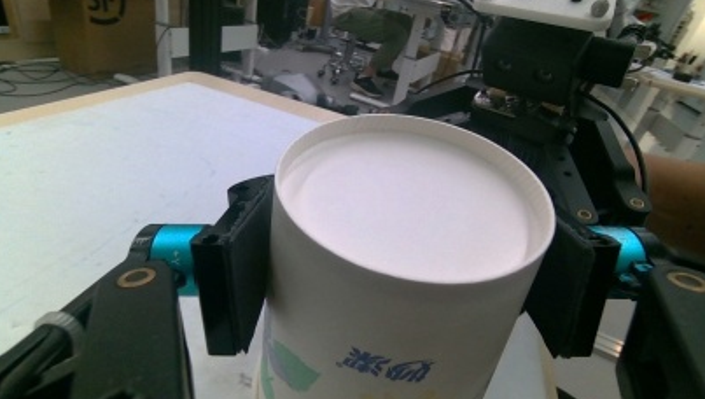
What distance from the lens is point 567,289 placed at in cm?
7.9

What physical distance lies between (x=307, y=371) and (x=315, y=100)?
2.010 m

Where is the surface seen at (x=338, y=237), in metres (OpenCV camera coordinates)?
(-0.003, 0.007, 0.074)

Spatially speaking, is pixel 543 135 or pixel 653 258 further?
pixel 543 135

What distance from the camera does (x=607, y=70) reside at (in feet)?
0.520

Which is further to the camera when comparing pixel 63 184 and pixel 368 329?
pixel 63 184

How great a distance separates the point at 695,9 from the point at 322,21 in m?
3.715

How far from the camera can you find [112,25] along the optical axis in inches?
83.51

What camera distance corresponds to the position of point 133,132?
40.5 centimetres

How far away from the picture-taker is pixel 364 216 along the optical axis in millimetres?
80

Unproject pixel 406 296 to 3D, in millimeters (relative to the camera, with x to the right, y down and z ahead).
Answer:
(9, 17, 66)

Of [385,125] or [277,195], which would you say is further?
[385,125]

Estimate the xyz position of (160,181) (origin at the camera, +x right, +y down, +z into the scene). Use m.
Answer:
(-0.171, -0.016, 0.337)

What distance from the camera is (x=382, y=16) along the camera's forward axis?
2.742 metres

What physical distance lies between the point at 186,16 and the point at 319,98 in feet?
2.966

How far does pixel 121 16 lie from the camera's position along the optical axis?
214.3cm

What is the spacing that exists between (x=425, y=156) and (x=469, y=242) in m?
0.029

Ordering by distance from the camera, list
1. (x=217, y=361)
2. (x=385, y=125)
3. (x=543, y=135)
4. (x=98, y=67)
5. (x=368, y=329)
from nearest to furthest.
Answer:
1. (x=368, y=329)
2. (x=385, y=125)
3. (x=543, y=135)
4. (x=217, y=361)
5. (x=98, y=67)

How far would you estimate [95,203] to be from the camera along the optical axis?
293 mm

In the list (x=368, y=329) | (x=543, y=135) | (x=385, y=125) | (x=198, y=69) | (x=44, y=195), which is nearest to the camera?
(x=368, y=329)

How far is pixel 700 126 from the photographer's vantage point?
2.063 m

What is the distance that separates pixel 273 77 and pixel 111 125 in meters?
1.702

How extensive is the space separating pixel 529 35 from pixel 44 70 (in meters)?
2.785
